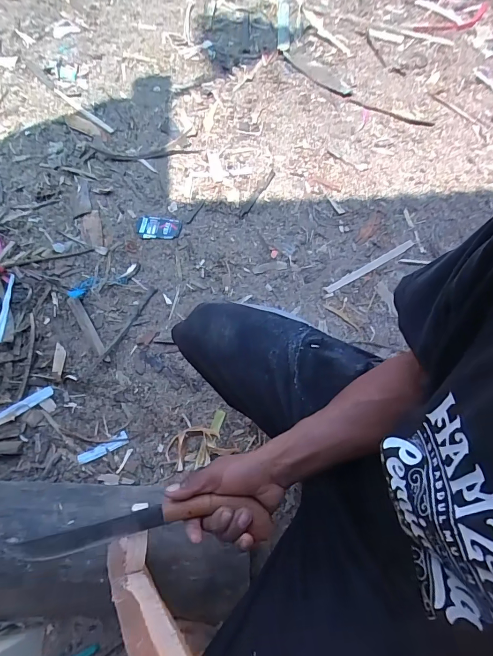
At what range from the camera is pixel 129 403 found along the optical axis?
77.8cm

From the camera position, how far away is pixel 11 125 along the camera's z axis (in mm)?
1132

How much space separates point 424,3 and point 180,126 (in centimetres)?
105.7

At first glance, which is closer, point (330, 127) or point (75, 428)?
point (75, 428)

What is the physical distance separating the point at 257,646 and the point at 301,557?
10.4cm

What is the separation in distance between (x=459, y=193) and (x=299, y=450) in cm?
94.8

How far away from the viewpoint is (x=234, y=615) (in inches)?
17.50

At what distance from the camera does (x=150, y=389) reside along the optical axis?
31.20 inches

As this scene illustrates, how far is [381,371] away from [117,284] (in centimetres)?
67.3

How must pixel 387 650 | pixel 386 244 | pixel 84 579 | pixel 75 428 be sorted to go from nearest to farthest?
pixel 387 650 < pixel 84 579 < pixel 75 428 < pixel 386 244

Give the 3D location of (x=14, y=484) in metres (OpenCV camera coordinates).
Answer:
(-0.401, 0.271, 0.615)

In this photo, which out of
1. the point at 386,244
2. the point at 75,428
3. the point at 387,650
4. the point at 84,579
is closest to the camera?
the point at 387,650

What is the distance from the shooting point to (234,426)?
30.08 inches

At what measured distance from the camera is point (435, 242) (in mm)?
970

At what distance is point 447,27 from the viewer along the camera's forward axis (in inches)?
51.13

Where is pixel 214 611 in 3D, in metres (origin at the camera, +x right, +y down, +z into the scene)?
(-0.053, 0.477, 0.605)

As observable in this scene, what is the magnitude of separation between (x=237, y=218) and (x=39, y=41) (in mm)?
1132

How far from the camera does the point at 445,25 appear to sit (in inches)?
51.35

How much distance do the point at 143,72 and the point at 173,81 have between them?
11.0cm

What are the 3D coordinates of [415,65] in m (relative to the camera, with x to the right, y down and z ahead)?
(0.559, -0.870, 1.236)

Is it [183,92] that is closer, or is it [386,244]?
[386,244]

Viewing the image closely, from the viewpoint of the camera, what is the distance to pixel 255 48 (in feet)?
4.039
